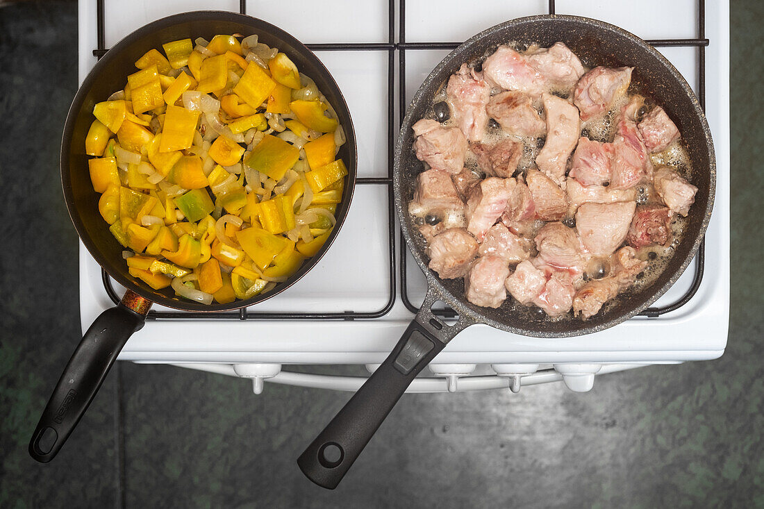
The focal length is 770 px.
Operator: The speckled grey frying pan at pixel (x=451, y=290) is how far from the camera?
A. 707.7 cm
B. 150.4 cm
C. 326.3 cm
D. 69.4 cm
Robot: D
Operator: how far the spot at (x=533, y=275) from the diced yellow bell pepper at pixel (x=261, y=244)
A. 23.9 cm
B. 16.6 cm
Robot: A
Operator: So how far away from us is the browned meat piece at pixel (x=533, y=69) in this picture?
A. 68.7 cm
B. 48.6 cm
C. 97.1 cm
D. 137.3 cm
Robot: A
